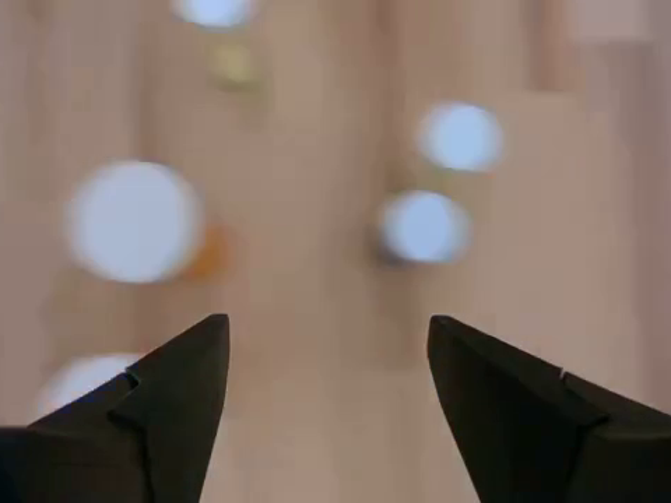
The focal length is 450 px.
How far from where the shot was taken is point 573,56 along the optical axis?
0.816 ft

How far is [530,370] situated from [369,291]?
15.2 centimetres

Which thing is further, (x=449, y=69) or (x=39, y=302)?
(x=449, y=69)

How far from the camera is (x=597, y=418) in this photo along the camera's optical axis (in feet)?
0.209

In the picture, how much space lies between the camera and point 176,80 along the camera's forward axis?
232mm

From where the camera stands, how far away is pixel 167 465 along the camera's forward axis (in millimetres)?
64

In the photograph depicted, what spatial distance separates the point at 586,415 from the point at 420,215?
0.115 meters

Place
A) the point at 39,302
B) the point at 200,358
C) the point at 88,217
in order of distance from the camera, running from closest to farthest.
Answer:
the point at 200,358
the point at 88,217
the point at 39,302

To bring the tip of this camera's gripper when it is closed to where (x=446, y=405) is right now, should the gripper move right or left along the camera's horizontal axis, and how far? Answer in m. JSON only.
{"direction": "right", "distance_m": 0.024}

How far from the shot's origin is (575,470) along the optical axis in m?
0.064

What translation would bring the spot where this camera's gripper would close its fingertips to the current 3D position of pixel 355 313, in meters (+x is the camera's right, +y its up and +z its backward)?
(0.010, -0.012, -0.119)

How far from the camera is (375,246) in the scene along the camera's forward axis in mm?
232

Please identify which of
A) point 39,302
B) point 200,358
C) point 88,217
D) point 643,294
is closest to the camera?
point 200,358

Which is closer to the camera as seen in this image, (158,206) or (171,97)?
(158,206)

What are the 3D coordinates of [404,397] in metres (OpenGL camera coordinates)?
(0.033, -0.072, -0.226)

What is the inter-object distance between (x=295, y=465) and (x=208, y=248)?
0.116m

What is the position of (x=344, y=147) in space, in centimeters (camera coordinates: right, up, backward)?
(0.4, 5.3, -23.6)

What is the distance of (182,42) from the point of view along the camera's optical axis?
0.235 meters

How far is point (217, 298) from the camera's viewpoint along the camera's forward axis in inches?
8.81

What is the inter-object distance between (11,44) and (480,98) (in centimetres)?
25.1

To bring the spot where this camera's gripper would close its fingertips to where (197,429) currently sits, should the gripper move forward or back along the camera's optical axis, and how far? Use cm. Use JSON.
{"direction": "back", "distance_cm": 3.1}

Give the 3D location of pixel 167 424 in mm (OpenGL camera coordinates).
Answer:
(-24, -25, -63)

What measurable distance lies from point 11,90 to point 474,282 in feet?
0.860

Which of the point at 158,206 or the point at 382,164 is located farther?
the point at 382,164

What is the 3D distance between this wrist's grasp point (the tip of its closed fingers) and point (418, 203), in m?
0.080

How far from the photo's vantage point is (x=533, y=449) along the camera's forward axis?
0.072 m
